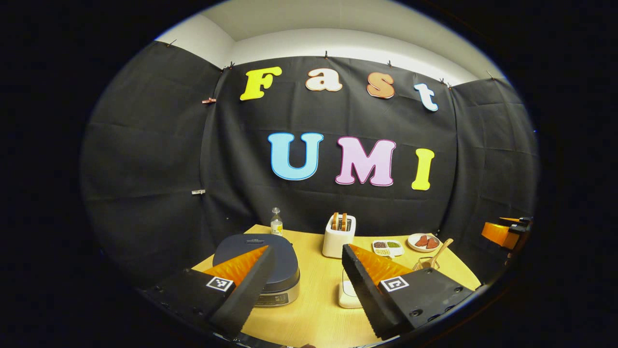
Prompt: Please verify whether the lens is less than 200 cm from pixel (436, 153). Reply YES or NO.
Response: YES

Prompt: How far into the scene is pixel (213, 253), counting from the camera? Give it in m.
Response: 0.870 m

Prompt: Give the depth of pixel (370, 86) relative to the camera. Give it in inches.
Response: 30.6 in

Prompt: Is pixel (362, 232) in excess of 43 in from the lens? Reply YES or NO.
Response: NO

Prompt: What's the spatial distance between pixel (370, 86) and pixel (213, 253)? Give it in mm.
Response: 1746 mm

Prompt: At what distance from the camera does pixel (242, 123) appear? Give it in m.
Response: 0.909 m

